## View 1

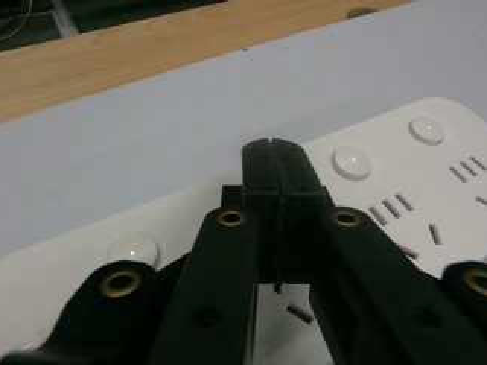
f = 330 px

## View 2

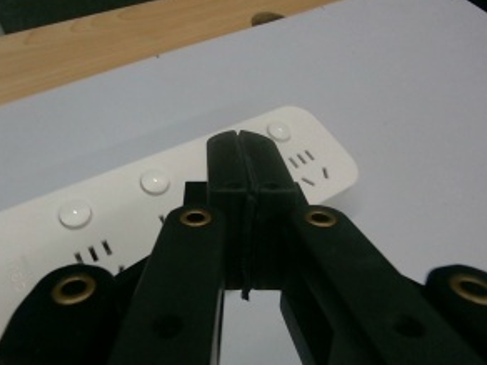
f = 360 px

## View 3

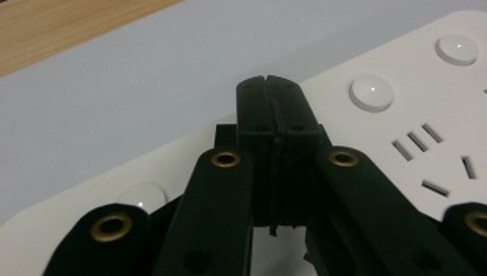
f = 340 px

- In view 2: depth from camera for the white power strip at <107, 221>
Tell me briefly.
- Roughly 168 mm.
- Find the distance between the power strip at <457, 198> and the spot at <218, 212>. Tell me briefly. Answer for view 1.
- 96 mm
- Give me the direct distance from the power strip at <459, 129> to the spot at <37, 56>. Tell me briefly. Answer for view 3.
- Best guess: 226 mm.
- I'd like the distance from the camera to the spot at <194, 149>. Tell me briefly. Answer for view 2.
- Looks like 204 mm.
